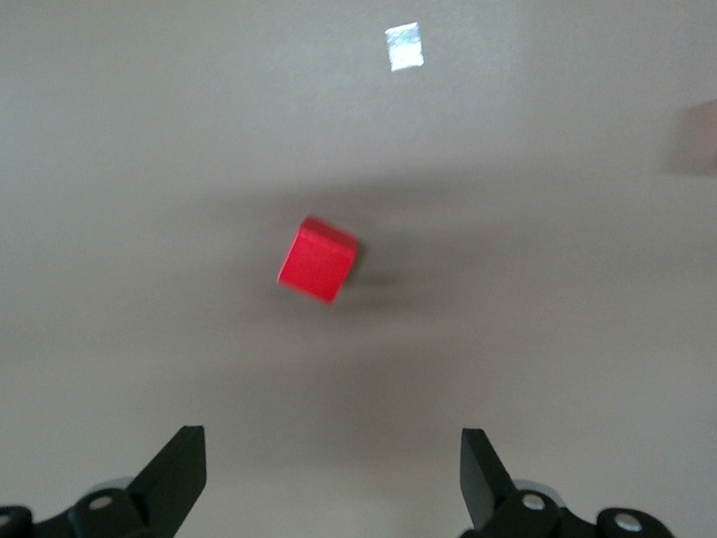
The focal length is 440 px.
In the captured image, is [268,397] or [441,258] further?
[268,397]

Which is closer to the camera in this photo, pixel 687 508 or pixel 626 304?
pixel 626 304

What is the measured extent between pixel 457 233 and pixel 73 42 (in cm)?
33.9

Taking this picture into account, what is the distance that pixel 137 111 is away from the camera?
1.136ft

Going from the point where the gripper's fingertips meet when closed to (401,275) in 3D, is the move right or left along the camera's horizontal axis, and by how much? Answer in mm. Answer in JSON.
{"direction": "right", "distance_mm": 46}

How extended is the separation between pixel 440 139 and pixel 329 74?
0.101m

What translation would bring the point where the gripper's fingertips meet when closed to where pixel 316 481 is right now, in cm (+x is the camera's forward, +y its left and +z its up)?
(31.0, 4.0, -16.6)

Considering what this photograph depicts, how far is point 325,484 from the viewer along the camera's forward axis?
476 mm

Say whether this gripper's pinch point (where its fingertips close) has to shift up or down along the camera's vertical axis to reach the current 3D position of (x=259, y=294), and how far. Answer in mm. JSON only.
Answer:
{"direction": "up", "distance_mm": 44}

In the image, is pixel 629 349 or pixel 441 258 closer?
pixel 441 258

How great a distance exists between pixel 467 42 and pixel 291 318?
27.5cm

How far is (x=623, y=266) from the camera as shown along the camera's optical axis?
388 mm

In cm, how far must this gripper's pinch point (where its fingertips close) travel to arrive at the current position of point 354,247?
21.1

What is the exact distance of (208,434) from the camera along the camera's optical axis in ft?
1.488

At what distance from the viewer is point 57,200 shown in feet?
1.216

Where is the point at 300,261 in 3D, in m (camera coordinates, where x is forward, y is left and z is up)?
(0.338, 0.047, 0.010)

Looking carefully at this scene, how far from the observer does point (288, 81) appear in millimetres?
338

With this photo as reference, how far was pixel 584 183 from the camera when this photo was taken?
36.3cm

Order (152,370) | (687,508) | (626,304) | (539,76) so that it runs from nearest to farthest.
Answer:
(539,76), (626,304), (152,370), (687,508)

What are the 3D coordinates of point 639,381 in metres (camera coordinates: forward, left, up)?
(0.429, -0.276, -0.107)

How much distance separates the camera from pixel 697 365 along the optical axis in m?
0.423

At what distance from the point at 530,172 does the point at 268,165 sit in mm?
218

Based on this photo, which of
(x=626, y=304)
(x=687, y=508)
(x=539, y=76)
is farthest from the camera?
(x=687, y=508)

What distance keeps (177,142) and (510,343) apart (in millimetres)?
347

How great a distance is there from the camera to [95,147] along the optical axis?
0.356 m

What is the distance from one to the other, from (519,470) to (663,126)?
1.182 feet

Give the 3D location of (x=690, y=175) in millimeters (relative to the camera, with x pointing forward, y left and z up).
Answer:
(360, -275, 83)
